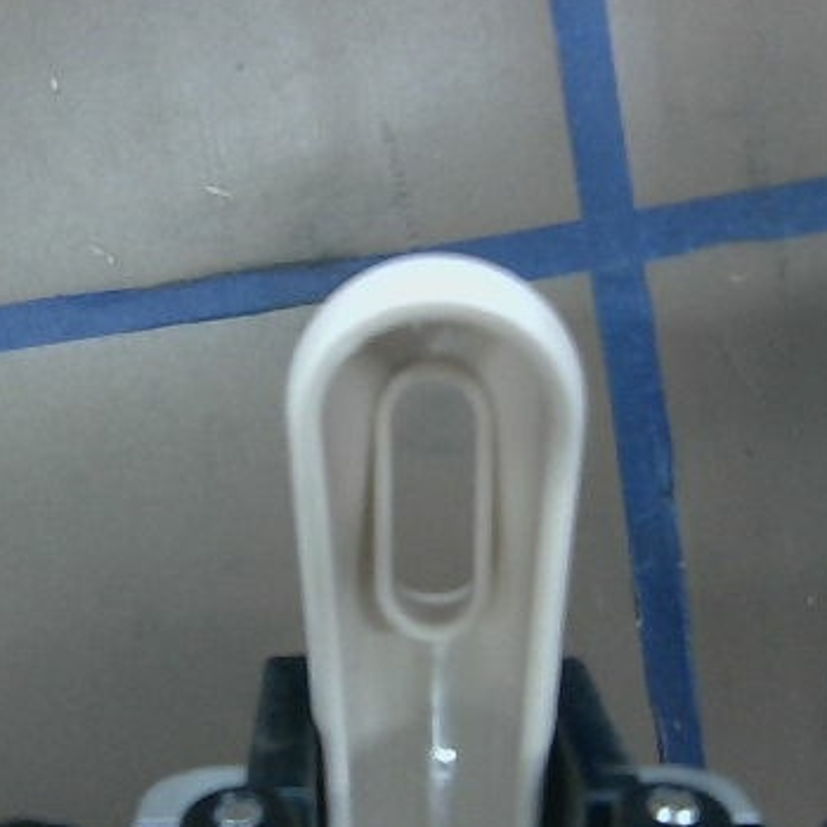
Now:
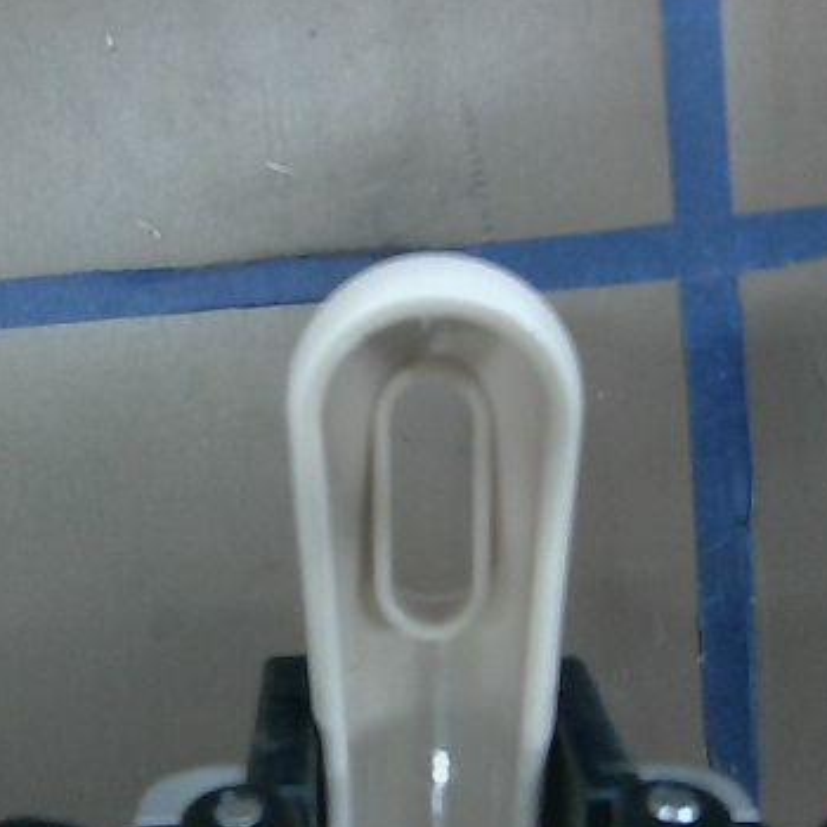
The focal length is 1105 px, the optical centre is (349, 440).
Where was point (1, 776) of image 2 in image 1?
[1, 774]
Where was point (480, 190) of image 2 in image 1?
[403, 201]
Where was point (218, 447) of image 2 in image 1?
[180, 454]
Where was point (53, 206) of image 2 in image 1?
[13, 240]
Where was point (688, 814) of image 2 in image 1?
on the gripper
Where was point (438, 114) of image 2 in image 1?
[359, 133]
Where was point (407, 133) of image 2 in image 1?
[333, 152]
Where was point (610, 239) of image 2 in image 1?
[525, 239]
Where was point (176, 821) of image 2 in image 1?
on the gripper
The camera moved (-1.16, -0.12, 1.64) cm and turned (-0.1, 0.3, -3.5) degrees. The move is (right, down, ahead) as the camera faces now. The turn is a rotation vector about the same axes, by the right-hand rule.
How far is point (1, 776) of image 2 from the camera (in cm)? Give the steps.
In image 1: (1, 774)
Lens distortion: small
Without the rotation = (1, 774) rotated by (0.1, -0.3, 3.5) degrees = (-25, 750)
Parallax in x = -25 - 1 = -26 px
Pixels from centre = -25 - 349 = -374 px
Depth = (focal length · move right - pixels from centre · move ahead) / parallax = (1105 · (-1.16) - (-374) · 1.64) / (-26) = (-1281.8 - (-613.36)) / (-26) = -668.44 / (-26) = 25.7 cm
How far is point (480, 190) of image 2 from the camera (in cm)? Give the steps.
In image 1: (403, 201)
Lens distortion: small
Without the rotation = (403, 201) rotated by (0.1, -0.3, 3.5) degrees = (412, 203)
Parallax in x = 412 - 480 = -68 px
Pixels from centre = 412 - 349 = 63 px
Depth = (focal length · move right - pixels from centre · move ahead) / parallax = (1105 · (-1.16) - 63 · 1.64) / (-68) = (-1281.8 - 103.32) / (-68) = -1385.12 / (-68) = 20.4 cm
